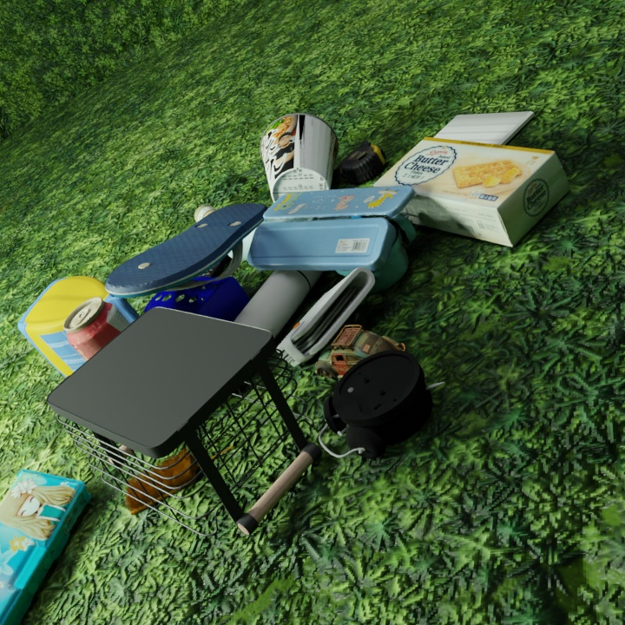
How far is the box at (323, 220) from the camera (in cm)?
96.1
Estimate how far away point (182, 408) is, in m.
0.731
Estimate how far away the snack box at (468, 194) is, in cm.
93.6
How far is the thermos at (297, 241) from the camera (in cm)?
110.8
